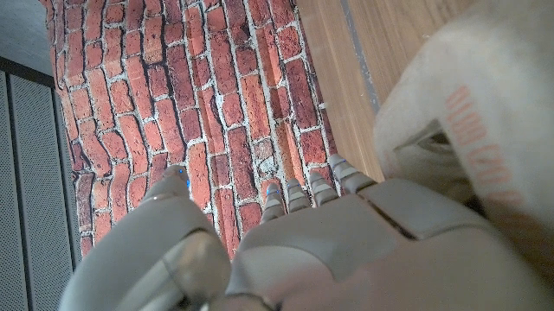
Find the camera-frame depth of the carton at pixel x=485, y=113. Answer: Roughly 4.9 cm
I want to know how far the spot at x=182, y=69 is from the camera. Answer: Roughly 59.4 cm
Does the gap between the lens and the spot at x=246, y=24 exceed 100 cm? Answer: Nope
